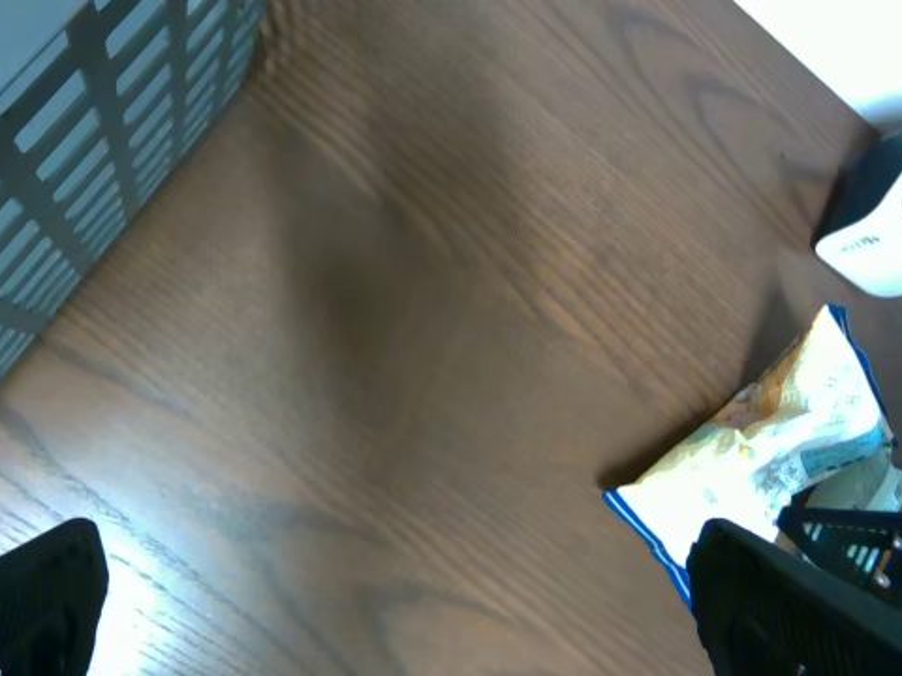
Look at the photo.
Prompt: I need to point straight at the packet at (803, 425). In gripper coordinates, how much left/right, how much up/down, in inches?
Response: 10.5 to the right / 5.9 down

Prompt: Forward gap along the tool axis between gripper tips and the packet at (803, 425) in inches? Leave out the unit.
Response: 10.1

